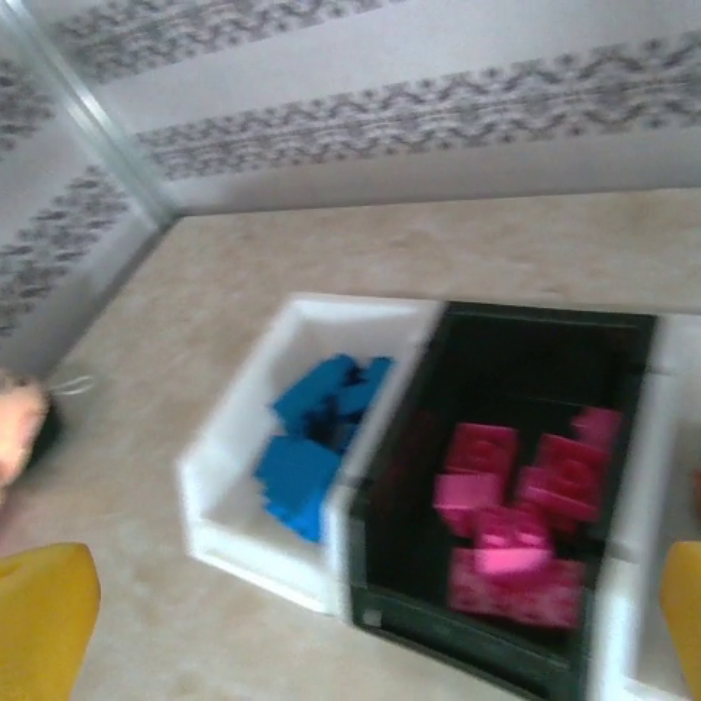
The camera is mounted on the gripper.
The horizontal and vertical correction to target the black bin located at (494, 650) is 5.1 centimetres to the right and 15.2 centimetres down.
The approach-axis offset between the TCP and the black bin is 10.0 centimetres.
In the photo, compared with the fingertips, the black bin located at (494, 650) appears lower.
